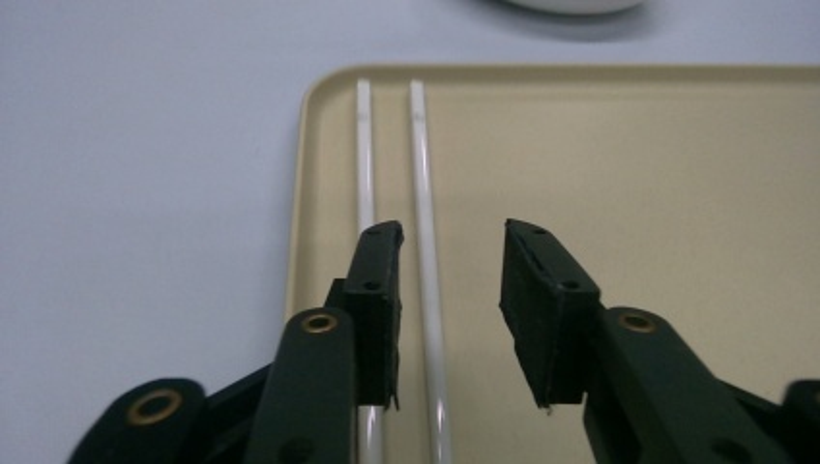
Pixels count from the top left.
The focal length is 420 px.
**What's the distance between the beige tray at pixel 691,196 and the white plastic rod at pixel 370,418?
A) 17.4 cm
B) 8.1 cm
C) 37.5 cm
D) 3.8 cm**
A)

